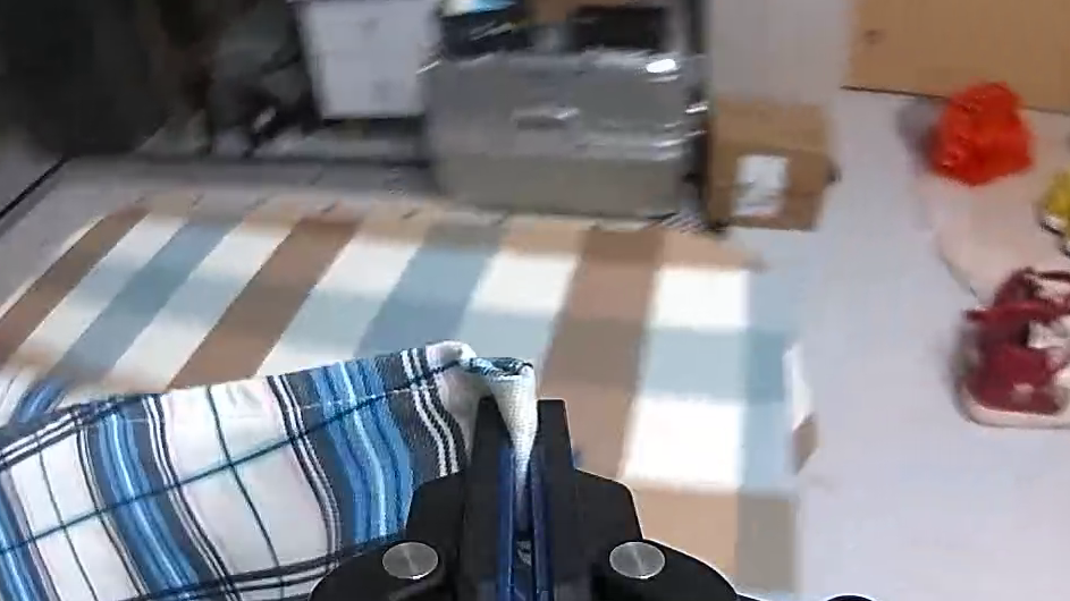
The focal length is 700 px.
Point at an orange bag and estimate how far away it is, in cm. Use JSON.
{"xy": [977, 129], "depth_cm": 126.8}
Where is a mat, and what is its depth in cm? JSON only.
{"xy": [384, 277], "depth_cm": 50.1}
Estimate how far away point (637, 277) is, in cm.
47.5
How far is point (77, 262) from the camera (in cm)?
54.9
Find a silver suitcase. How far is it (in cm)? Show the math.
Location: (565, 129)
Endpoints: (423, 127), (692, 138)
Size in the image = sqrt((692 - 423)**2 + (138 - 127)**2) = 269 px
True size ~ 47.9 cm
Distance = focal length * true size / size in the image = 700 * 47.9 / 269 = 124.6 cm
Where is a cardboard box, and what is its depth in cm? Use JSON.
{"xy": [765, 163], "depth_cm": 115.5}
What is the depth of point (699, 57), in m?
1.264
